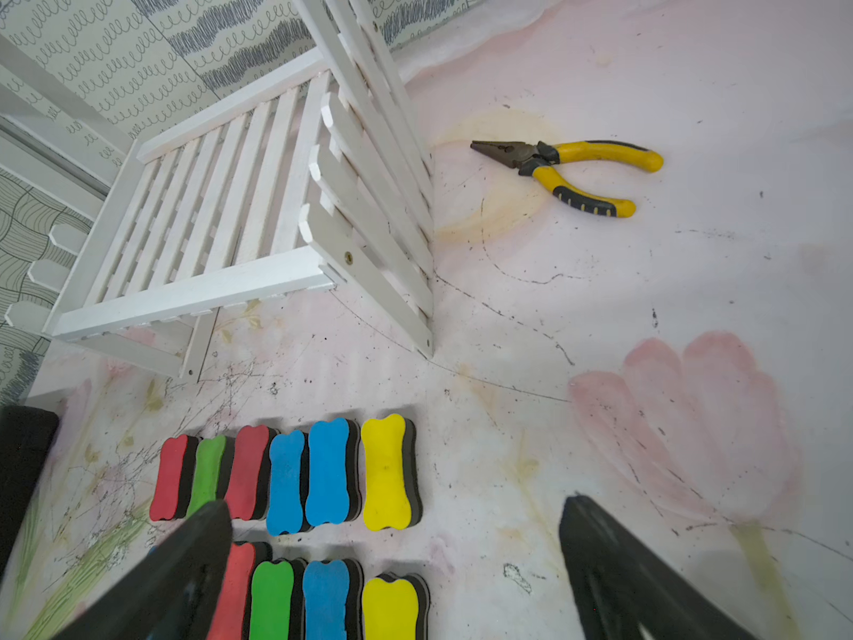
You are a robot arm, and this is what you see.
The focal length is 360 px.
Compute the distance between the fingertips and the yellow eraser.
[A] 16.8 centimetres [B] 8.3 centimetres
-> A
